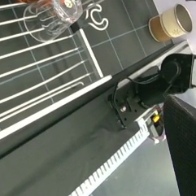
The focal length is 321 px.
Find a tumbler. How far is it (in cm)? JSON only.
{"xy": [171, 22], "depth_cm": 74.8}
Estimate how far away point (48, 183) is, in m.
0.468
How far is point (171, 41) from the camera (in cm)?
86.0
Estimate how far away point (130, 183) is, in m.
0.587
